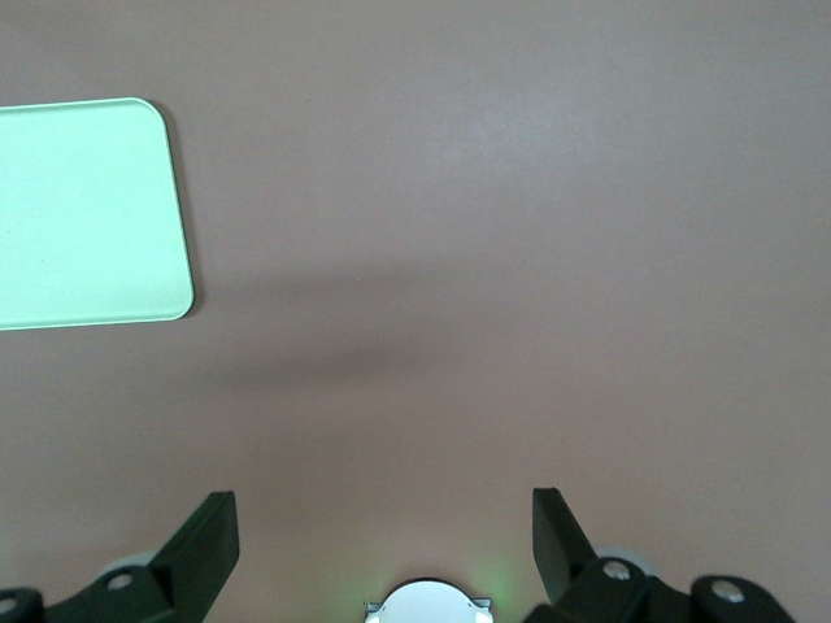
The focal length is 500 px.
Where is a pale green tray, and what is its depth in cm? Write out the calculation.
Location: (94, 253)
Endpoints: (84, 102), (97, 324)
Apparent span = √((97 - 84)² + (324 - 102)²) = 222 px
Physical span ≈ 27.1 cm
Depth = focal length · physical span / apparent span = 500 · 27.1 / 222 = 61.0 cm
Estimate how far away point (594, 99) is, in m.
0.563
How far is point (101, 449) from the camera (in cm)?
69.8
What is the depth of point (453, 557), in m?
0.715
